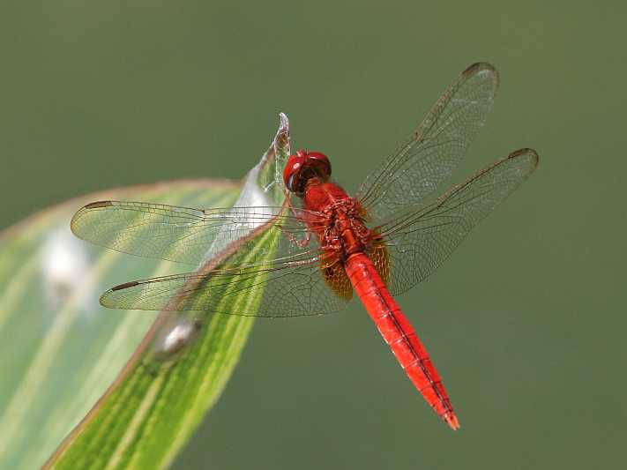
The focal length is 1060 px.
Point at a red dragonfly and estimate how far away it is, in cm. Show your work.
Position in the image: (325, 233)
Endpoints: (103, 296), (533, 169)
Size in the image = sqrt((533 - 103)^2 + (296 - 169)^2) = 448 px
True size ≈ 5.8 cm
Depth = focal length * true size / size in the image = 1060 * 5.8 / 448 = 13.7 cm
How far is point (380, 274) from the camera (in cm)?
13.8
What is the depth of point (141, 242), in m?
0.127
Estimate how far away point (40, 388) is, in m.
0.115
